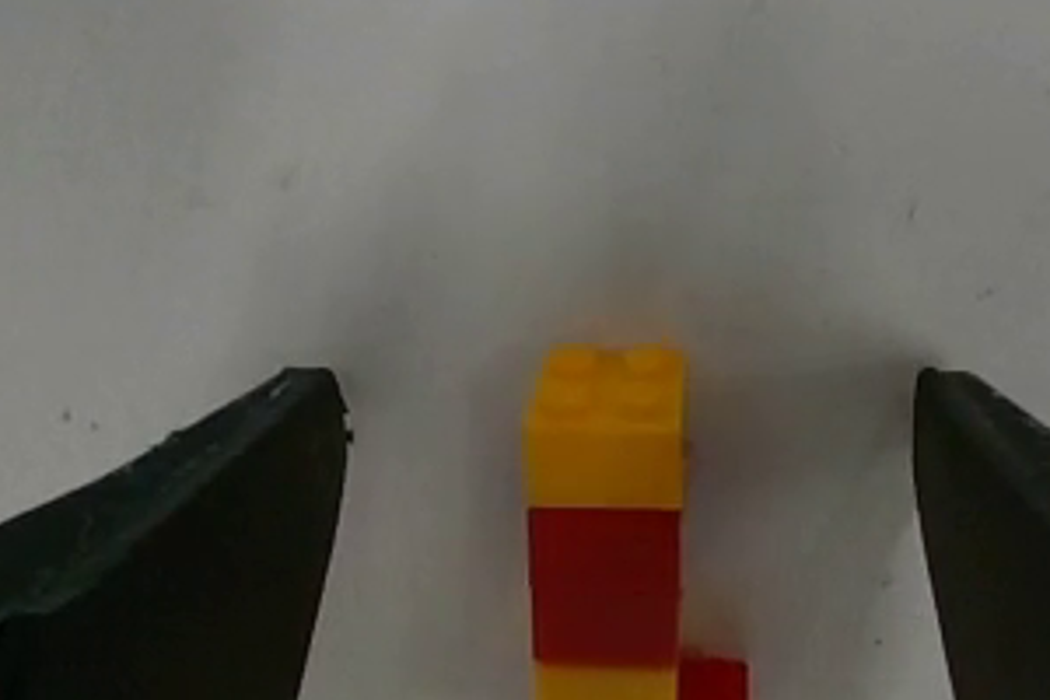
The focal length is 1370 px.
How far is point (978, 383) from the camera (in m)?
0.138
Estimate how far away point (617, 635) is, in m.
0.145
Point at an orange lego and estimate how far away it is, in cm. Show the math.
Position in the image: (603, 432)
Opposite edges: (526, 428), (684, 428)
Size in pixels = 684 - 526 = 158 px
Physical size ≈ 1.6 cm
Depth = focal length * physical size / size in pixels = 1370 * 1.6 / 158 = 13.9 cm
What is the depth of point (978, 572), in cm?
11.8
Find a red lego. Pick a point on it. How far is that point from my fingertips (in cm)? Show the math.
Where the fingertips would meet: at (617, 400), depth ≈ 14.9 cm
Red lego: at (603, 565), depth ≈ 14.2 cm
Ahead = object depth - fingertip depth = 14.2 - 14.9 = -0.7 cm
Right of the fingertips ≈ -0.1 cm
Down from the fingertips ≈ 1.6 cm
Distance = sqrt(ahead^2 + right^2 + down^2) = sqrt((-0.7)^2 + (-0.1)^2 + 1.6^2) = 1.7 cm
